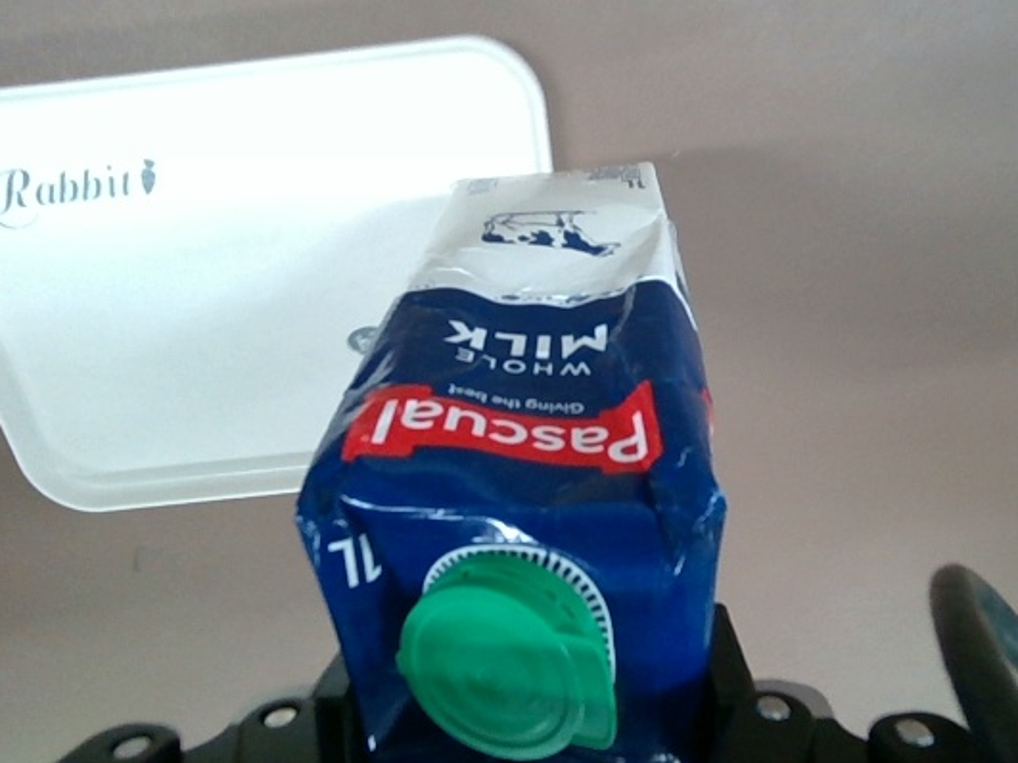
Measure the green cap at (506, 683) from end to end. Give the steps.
Physical size: about 3.4 cm
Endpoints: (486, 552), (519, 759)
Apparent size = sqrt((519 - 486)^2 + (759 - 552)^2) = 210 px
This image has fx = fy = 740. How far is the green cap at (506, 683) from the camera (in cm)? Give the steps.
Depth = focal length * physical size / apparent size = 740 * 3.4 / 210 = 12.0 cm
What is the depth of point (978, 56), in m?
0.35
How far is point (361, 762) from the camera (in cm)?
12.3
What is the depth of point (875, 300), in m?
0.40
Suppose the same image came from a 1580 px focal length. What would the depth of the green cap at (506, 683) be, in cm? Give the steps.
Depth = focal length * physical size / apparent size = 1580 * 3.4 / 210 = 25.6 cm
